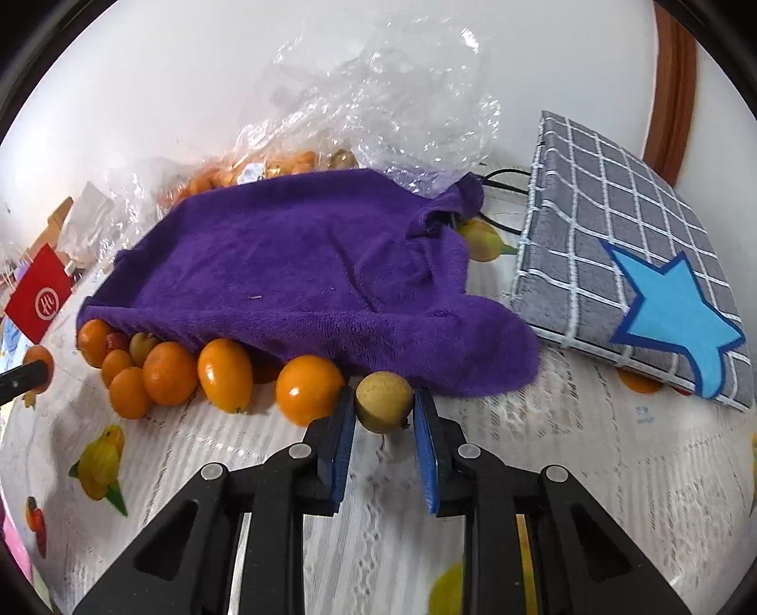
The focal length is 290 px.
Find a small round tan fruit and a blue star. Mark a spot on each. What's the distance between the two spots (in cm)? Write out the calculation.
Small round tan fruit: at (383, 402), depth ≈ 10.6 cm
Blue star: at (615, 253), depth ≈ 17.4 cm
Offset in the image plane ≈ 20.4 cm
Depth offset = 17.4 - 10.6 = 6.8 cm
Straight-line distance = √(offset in the image plane² + depth offset²) = √(20.4² + 6.8²) = 21.5 cm
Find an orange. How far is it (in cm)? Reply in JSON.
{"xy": [310, 388], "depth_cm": 12.0}
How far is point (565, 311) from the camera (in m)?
0.141
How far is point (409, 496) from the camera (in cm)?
10.9
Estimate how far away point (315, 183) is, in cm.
27.7
